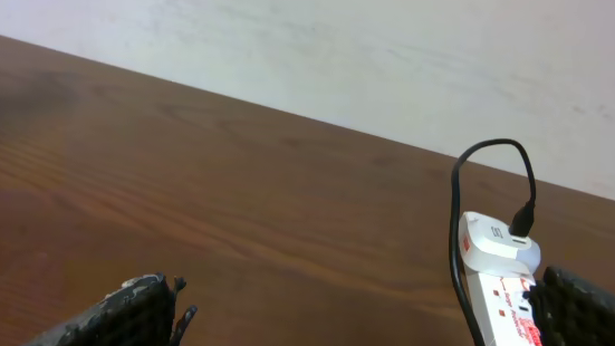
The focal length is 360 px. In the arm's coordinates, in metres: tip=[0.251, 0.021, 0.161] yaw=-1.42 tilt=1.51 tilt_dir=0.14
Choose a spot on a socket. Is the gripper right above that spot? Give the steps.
Socket: at (506, 298)
Spot straight below the gripper: below the image
Error right in the image ≈ 0.168 m
Error up in the image ≈ 0.162 m
Image right, in the arm's axes = (cos(yaw), sin(yaw)) = (cos(-1.42), sin(-1.42)) = (0.150, -0.989)
Image up, in the arm's axes = (-sin(yaw), cos(yaw)) = (0.989, 0.150)
Move = error right · image right + error up · image up = 0.168 · (0.150, -0.989) + 0.162 · (0.989, 0.150) = (0.185, -0.142) m
Target = tip + move = (0.251, 0.021) + (0.185, -0.142) = (0.436, -0.121) m
Distance to move = √(0.185² + (-0.142)²) = 0.233 m
Lined up (within 0.02 m)? 0.233 ≥ 0.02, so no
